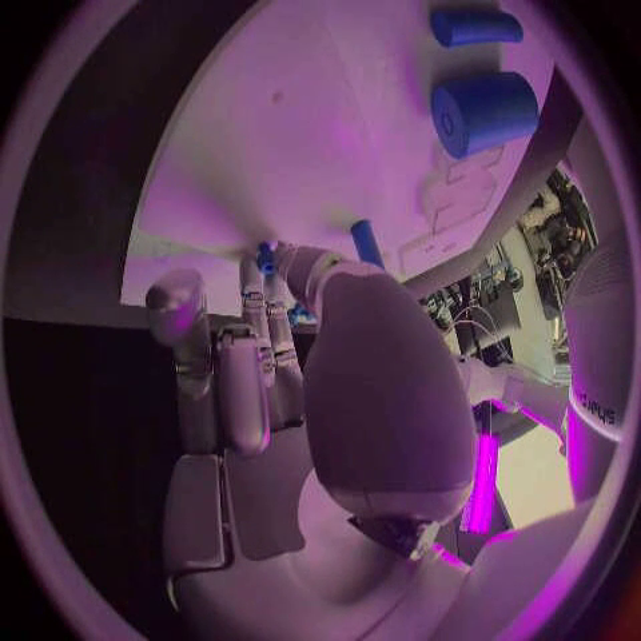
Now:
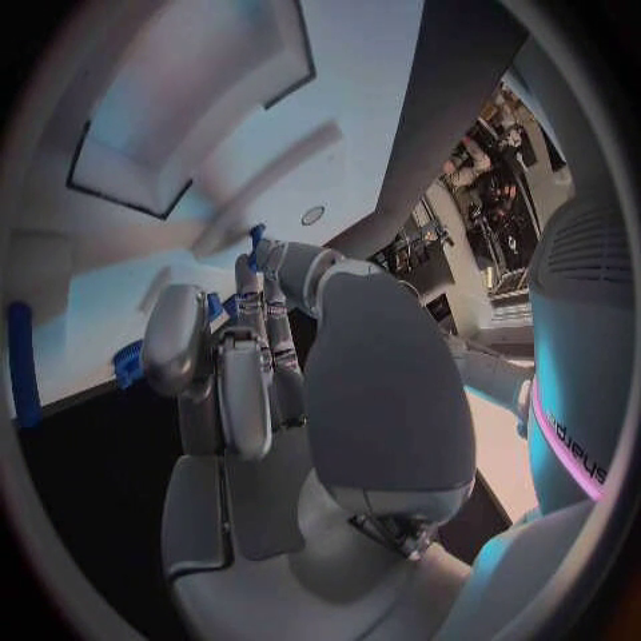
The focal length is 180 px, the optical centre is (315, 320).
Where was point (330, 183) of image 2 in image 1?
[460, 233]
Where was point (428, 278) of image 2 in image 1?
[494, 318]
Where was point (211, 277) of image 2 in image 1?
[393, 267]
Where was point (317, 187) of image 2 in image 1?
[455, 234]
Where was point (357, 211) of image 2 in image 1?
[461, 248]
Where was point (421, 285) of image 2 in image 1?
[488, 324]
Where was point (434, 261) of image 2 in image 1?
[502, 301]
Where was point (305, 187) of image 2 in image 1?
[452, 234]
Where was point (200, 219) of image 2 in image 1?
[417, 236]
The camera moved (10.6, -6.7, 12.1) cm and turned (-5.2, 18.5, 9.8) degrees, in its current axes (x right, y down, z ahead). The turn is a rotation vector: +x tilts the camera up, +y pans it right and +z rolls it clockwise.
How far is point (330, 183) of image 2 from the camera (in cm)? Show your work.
Same point in image 1: (460, 233)
Lens distortion: too large to triangulate
Depth by eye ≈ 12.3 cm
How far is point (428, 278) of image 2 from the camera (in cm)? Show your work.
Same point in image 1: (494, 318)
Lens distortion: too large to triangulate
Depth by eye ≈ 131.0 cm
